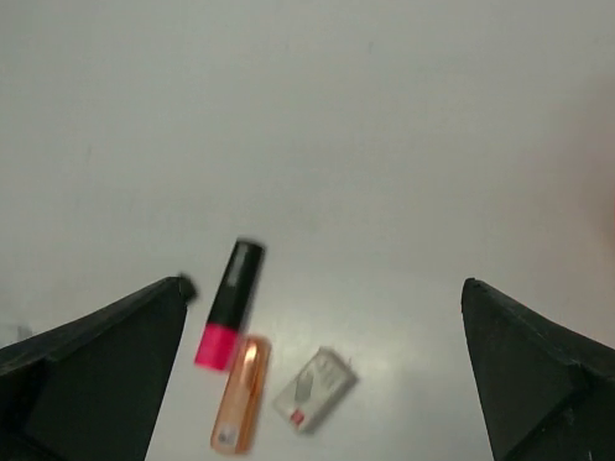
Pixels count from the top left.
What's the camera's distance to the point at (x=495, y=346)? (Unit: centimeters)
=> 11.4 centimeters
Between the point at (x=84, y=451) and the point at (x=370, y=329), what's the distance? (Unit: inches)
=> 10.8 inches
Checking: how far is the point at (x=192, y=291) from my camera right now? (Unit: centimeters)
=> 40.8 centimeters
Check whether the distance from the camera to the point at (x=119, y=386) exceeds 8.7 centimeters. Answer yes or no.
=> Yes
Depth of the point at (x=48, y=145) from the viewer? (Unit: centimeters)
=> 52.8 centimeters
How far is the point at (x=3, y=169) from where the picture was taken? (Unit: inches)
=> 21.2 inches
